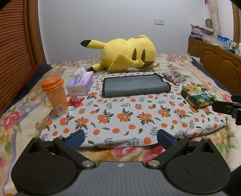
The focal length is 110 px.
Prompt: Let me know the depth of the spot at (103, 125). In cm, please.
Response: Maybe 33.4 cm.

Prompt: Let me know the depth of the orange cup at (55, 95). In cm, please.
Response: Maybe 31.3 cm.

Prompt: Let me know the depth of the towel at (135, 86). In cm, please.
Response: Maybe 49.6 cm.

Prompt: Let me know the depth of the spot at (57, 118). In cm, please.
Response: Maybe 35.6 cm.

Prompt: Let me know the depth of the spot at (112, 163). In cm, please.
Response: Maybe 6.1 cm.

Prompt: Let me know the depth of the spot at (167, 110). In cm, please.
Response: Maybe 37.3 cm.

